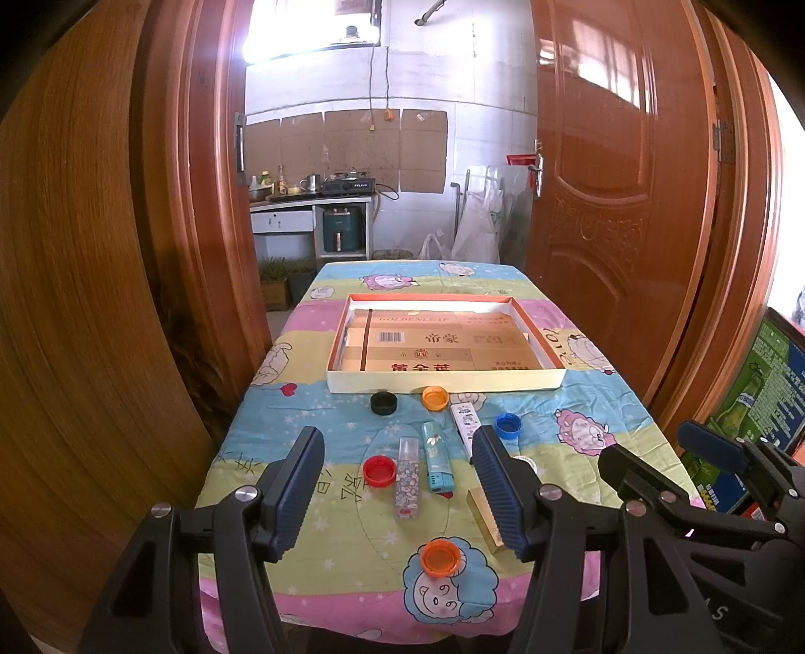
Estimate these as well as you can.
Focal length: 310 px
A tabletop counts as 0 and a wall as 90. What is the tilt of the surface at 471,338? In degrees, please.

2

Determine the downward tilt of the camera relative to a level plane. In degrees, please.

29

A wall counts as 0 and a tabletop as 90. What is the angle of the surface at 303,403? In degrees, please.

90

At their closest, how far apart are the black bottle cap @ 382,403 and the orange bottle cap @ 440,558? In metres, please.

0.158

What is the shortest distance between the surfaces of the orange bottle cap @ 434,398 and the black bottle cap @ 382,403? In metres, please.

0.031

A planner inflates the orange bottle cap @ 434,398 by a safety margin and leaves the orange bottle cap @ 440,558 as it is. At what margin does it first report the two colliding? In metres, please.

0.157

